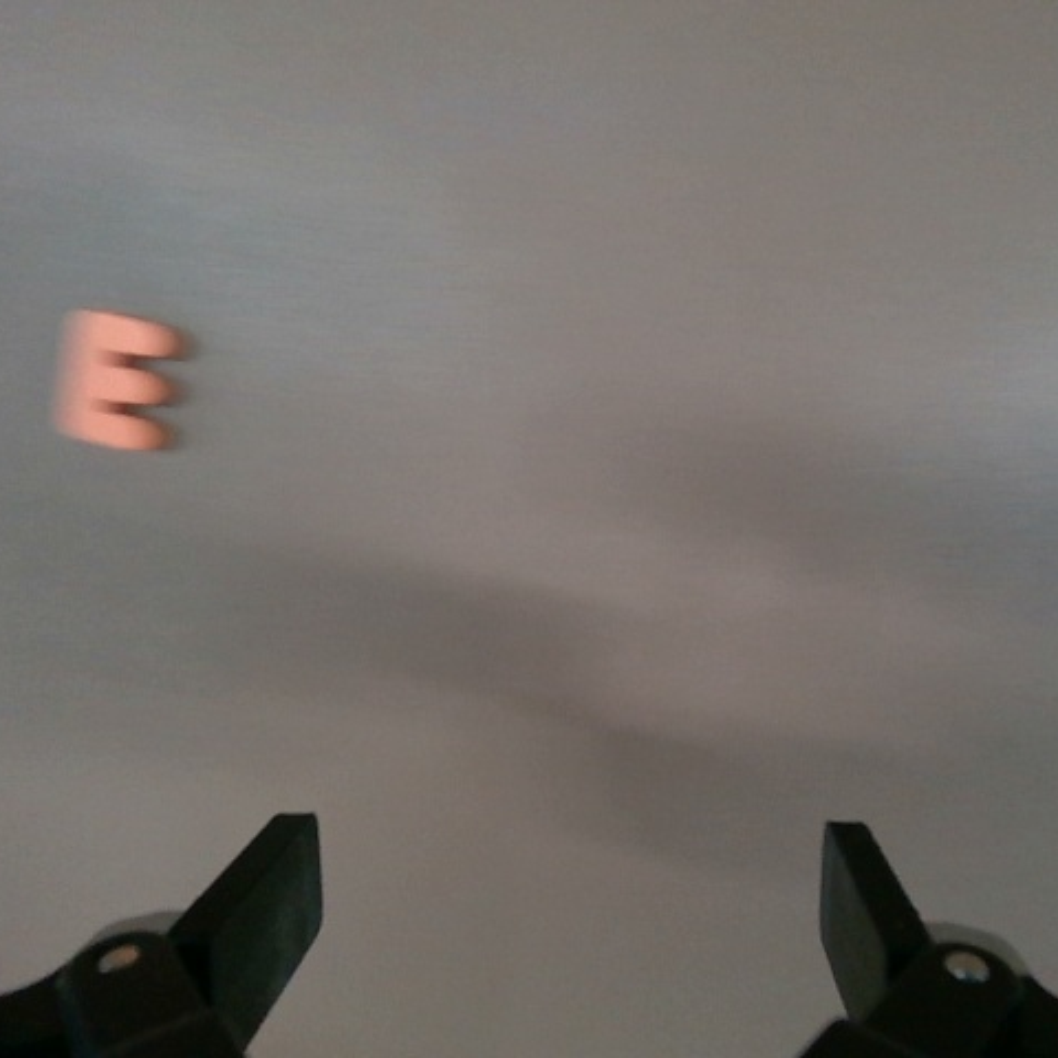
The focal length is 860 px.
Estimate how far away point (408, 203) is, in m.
0.206
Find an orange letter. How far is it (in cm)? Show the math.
Pixel: (102, 380)
Edge pixels: (111, 445), (124, 316)
Size in the image = √((124 − 111)² + (445 − 316)²) = 130 px
Actual size ≈ 3.2 cm
Distance = focal length × actual size / size in the image = 860 × 3.2 / 130 = 21.2 cm
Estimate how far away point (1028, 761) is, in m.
0.231
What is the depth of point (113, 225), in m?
0.207
